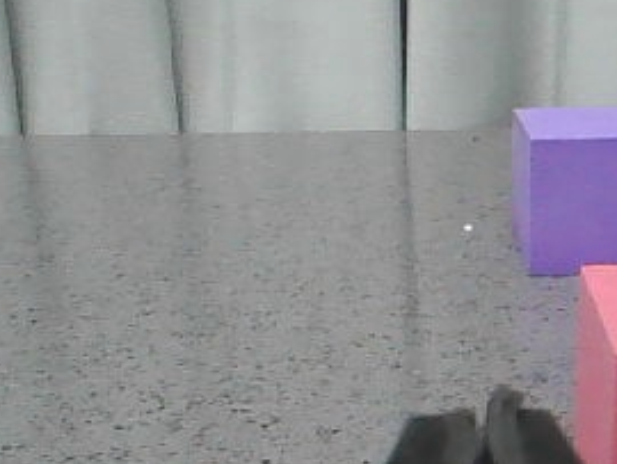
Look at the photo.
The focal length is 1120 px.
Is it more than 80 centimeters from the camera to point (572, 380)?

No.

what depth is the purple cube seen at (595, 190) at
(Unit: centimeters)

About 45.2 centimeters.

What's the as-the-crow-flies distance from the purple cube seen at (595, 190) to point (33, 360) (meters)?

About 0.226 meters.

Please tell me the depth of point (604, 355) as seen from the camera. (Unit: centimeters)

About 26.6 centimeters.

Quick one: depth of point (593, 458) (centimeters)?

About 28.6 centimeters.

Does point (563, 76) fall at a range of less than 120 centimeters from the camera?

Yes.

